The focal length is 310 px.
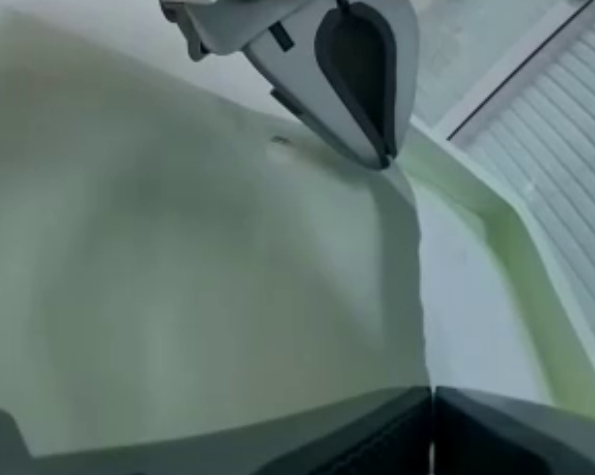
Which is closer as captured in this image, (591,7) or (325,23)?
(325,23)

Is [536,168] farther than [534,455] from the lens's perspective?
Yes

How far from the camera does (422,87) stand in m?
0.41

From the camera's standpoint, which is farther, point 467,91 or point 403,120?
point 467,91

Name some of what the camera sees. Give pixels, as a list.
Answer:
- sheet (124, 250)

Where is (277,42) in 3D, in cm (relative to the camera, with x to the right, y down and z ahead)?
(-1.4, -8.7, 13.5)

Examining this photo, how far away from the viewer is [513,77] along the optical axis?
10.69 inches

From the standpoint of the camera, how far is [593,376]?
0.13 m

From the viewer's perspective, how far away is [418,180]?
0.863 feet

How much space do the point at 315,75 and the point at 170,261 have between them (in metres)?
0.12

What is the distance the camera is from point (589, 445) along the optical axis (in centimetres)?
4.0

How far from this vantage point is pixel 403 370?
14.8 cm

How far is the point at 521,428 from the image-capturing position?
2.27 inches

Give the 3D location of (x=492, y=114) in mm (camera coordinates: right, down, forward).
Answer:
(224, -155, 308)

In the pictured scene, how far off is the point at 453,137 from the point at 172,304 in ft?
1.14

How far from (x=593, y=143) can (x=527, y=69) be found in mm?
118

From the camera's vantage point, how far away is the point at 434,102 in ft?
1.28

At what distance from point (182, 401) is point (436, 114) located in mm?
423
